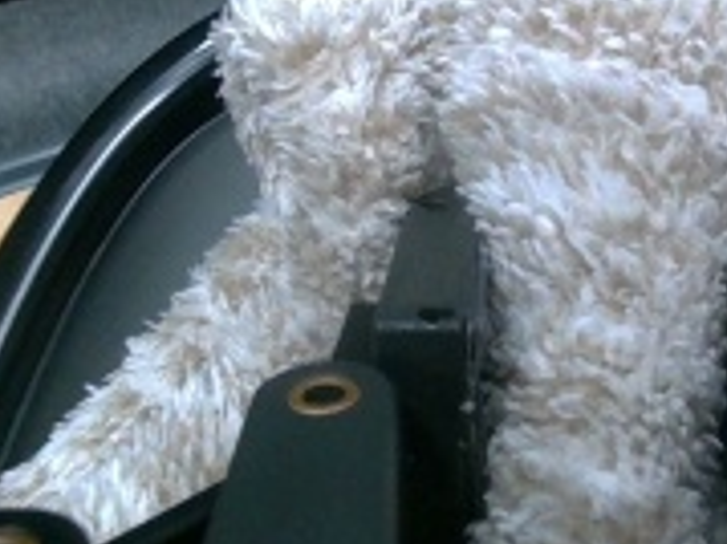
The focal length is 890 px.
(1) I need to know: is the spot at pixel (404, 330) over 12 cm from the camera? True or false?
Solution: False.
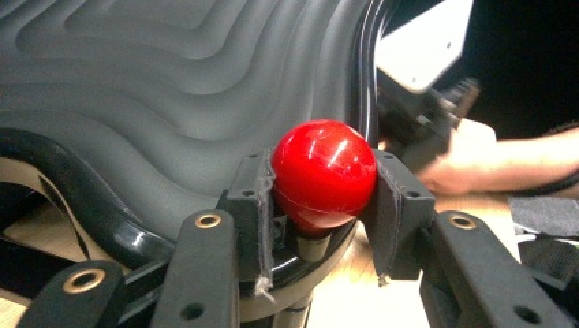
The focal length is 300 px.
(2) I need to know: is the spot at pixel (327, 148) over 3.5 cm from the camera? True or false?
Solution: True.
